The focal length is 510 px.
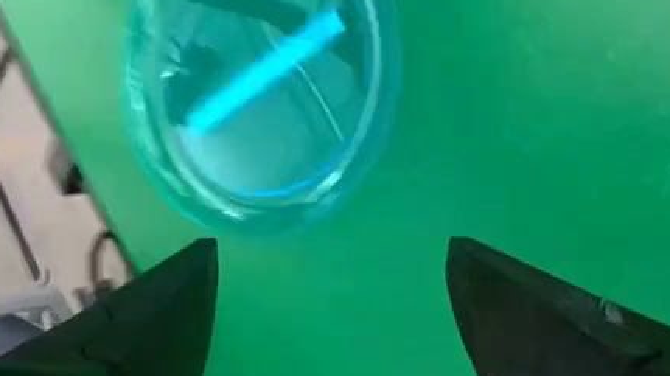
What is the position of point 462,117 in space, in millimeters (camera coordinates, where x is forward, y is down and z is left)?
(194, -27, -47)

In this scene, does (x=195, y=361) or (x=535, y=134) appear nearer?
(x=195, y=361)

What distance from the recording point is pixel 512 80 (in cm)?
18.4

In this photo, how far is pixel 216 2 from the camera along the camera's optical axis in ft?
0.796

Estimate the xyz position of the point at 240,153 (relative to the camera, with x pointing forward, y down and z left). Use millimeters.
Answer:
(249, -17, 48)

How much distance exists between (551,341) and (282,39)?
184mm

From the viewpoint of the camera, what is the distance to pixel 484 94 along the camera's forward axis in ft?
0.621

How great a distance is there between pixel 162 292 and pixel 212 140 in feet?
0.619

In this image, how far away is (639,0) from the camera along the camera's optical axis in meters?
0.163

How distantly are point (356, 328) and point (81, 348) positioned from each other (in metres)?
0.183

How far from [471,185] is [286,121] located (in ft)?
0.285

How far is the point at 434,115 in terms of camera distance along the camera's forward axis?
200mm

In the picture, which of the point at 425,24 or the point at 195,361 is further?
the point at 425,24

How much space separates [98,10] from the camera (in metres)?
0.288

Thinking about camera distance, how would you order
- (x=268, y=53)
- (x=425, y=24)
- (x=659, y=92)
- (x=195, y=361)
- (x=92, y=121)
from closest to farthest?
(x=195, y=361)
(x=659, y=92)
(x=425, y=24)
(x=268, y=53)
(x=92, y=121)

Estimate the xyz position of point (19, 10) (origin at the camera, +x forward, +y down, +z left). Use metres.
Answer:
(0.332, -0.127, 0.224)

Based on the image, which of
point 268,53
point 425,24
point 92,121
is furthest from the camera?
point 92,121

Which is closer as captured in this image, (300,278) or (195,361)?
(195,361)

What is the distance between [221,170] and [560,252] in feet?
0.513

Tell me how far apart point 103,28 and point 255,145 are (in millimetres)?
133

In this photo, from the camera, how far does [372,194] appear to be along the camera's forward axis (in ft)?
0.715

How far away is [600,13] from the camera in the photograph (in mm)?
168

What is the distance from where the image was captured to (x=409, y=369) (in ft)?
0.724
